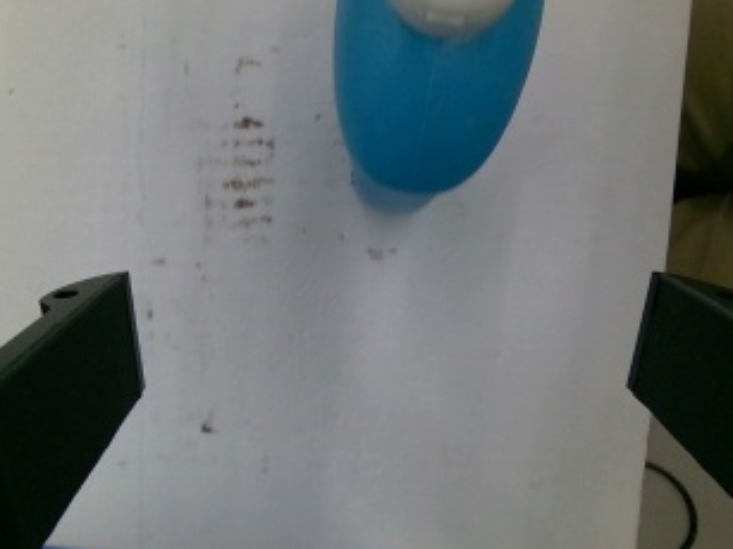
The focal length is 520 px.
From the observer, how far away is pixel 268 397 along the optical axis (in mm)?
303

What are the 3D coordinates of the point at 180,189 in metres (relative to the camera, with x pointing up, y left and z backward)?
(0.049, 0.108, -0.295)

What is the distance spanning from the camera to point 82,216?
0.969 ft

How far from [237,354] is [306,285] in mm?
58

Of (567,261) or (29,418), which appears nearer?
(29,418)

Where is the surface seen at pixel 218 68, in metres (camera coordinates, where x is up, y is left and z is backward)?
(0.117, 0.084, -0.290)

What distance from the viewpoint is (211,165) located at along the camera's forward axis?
0.963 ft

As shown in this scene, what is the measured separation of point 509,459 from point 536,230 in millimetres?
134

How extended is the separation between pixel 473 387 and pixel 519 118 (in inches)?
6.08

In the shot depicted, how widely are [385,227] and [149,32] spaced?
0.573ft

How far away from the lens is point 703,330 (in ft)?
0.280

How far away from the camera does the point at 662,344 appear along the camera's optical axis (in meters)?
0.094

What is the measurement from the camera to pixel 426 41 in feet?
0.561

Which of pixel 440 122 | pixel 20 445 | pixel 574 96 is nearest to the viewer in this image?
pixel 20 445

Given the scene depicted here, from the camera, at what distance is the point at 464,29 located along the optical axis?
16.6 centimetres

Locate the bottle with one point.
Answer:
[435, 89]

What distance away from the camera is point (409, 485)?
1.008 ft

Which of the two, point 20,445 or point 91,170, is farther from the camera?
point 91,170
